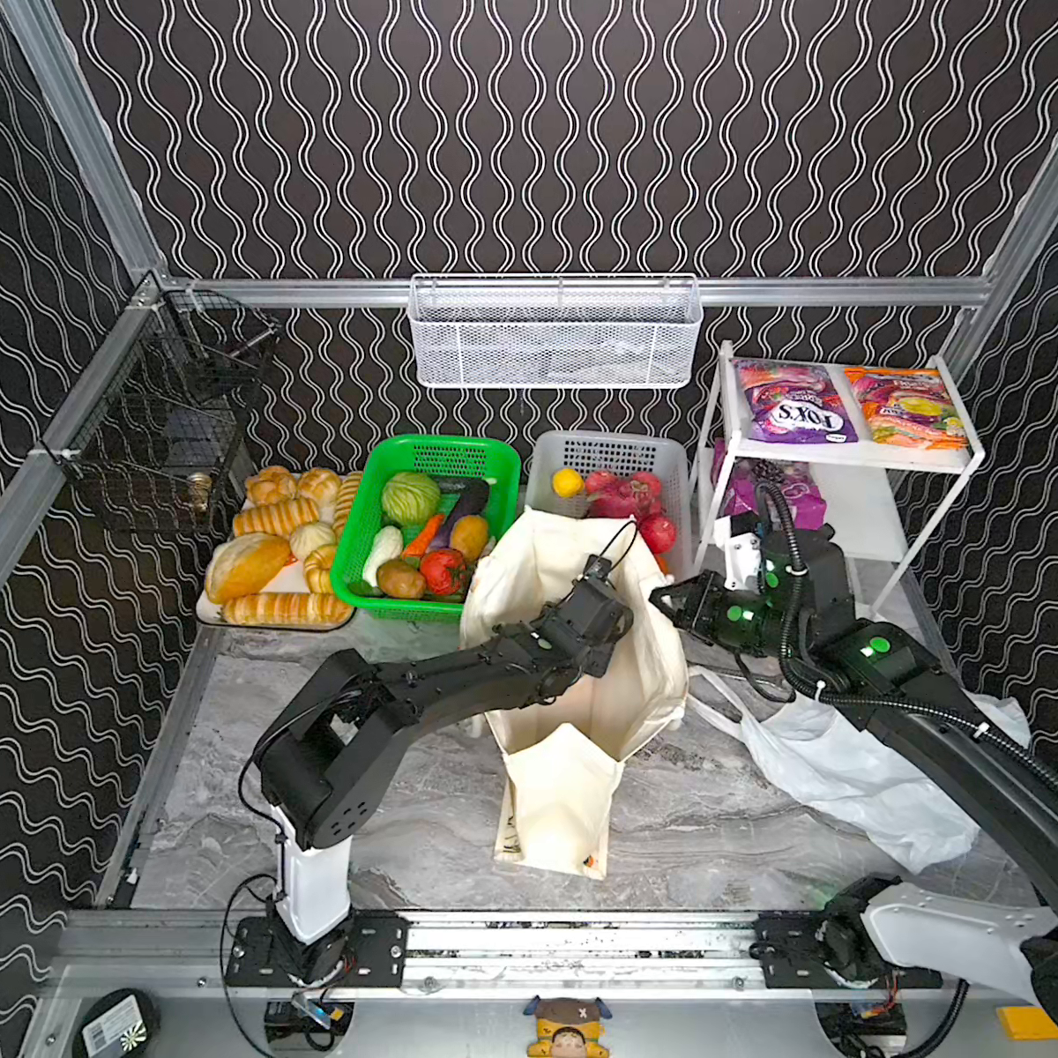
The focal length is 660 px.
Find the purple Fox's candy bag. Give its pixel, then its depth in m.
(785, 402), 0.806 m
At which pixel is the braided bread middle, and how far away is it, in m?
(270, 517), 1.126 m
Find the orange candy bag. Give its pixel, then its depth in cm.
(905, 407), 81.1 cm
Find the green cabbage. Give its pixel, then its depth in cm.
(407, 497), 110.0 cm
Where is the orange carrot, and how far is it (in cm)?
(414, 549), 108.9 cm
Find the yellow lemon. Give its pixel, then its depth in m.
(568, 483), 1.182 m
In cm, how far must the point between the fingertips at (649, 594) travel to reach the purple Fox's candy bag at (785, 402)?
29.5
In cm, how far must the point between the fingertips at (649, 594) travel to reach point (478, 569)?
20.0
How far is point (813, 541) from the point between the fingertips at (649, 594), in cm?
22.0
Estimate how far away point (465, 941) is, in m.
0.779
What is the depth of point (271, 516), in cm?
112.7
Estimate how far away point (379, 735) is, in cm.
48.2
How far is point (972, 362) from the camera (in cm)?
101.1
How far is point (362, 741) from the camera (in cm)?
48.5
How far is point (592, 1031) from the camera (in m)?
0.703
